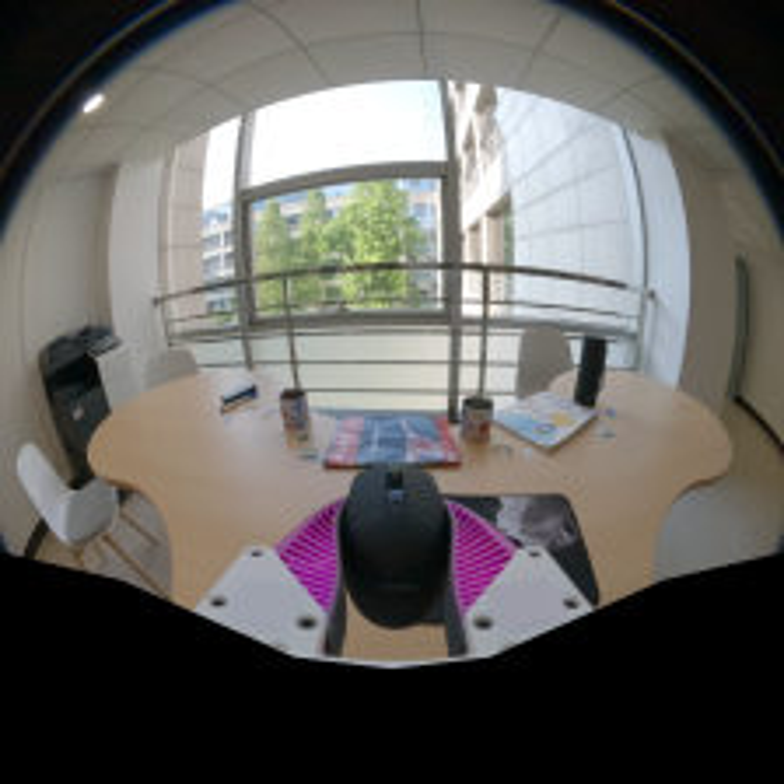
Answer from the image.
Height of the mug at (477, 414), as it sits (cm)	8.5
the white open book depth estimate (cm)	73.2
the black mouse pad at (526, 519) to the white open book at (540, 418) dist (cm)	36.8
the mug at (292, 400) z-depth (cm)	71.6
